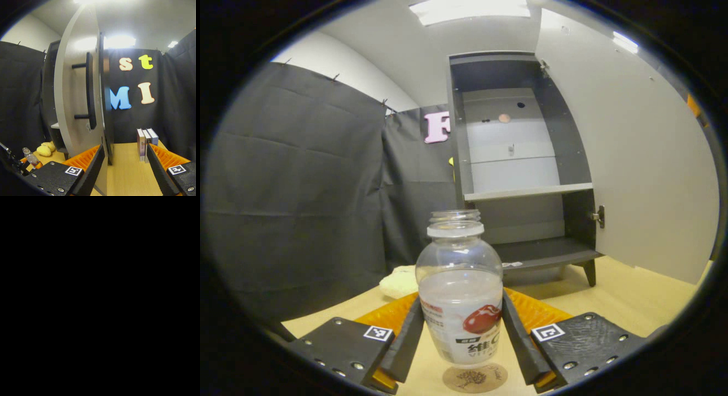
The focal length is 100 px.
1. Compute the depth of the point at (99, 63) in camera coordinates. (in cm) Answer in a sentence.
Along the camera's viewing axis, the point at (99, 63) is 42.8 cm out.
2. The point at (151, 103): more than 40 cm from the lens or not? (yes/no)
yes
3. nearer the camera? the point at (128, 28) or the point at (132, 170)
Answer in a sentence.
Looking at the point at (128, 28) and the point at (132, 170), the camera sits closer to the point at (132, 170).
4. how about the point at (125, 62), is it farther than 200 cm from the camera
(yes/no)
no
5. whats closer to the camera the point at (102, 47) or the point at (163, 40)
Answer in a sentence.
When the point at (102, 47) and the point at (163, 40) are compared by distance to the camera, the closer is the point at (102, 47).
